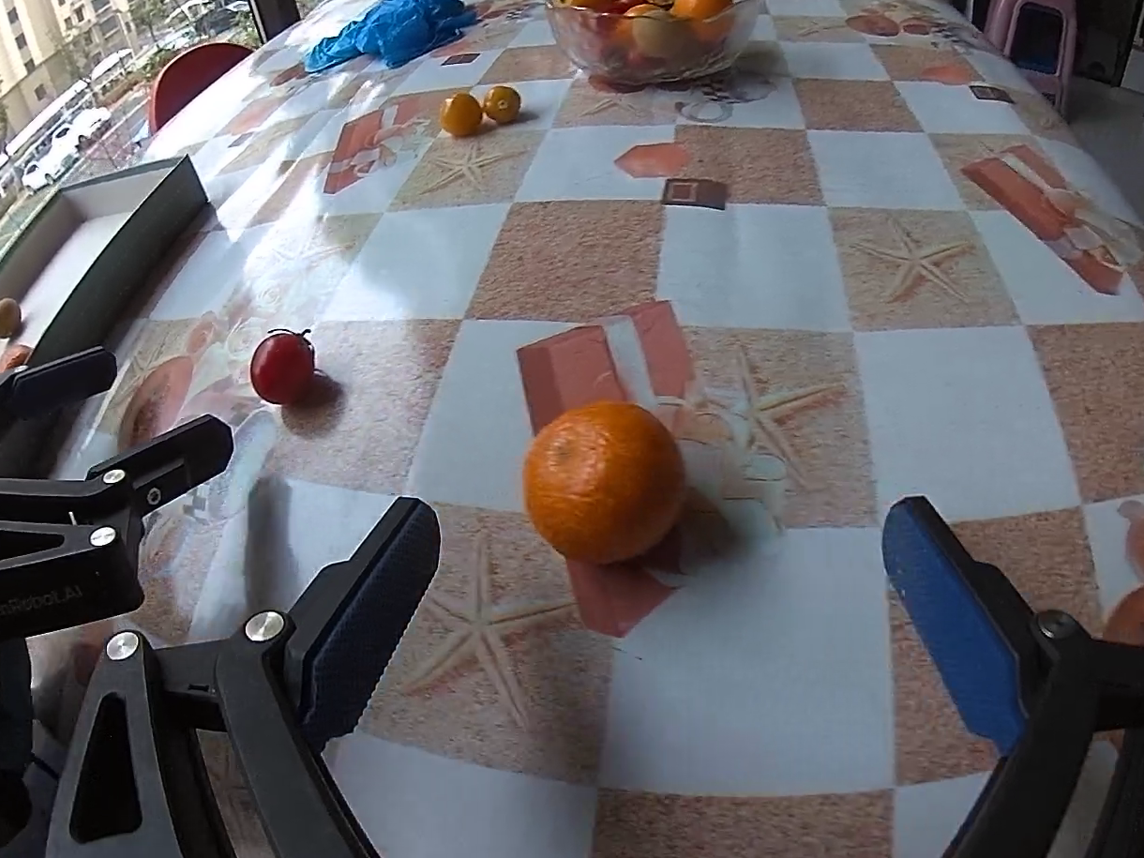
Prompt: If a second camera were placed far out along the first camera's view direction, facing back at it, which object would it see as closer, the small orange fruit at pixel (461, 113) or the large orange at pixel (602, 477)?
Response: the small orange fruit

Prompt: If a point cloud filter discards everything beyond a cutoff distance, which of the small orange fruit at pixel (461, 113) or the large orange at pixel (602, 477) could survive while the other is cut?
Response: the large orange

